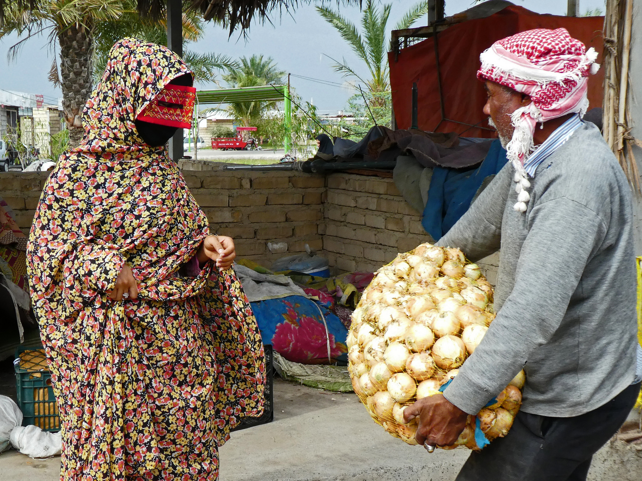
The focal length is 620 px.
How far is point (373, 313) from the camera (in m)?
1.745
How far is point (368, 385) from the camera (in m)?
1.628
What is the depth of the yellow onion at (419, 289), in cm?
176.0
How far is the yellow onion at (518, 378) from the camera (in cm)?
153.9
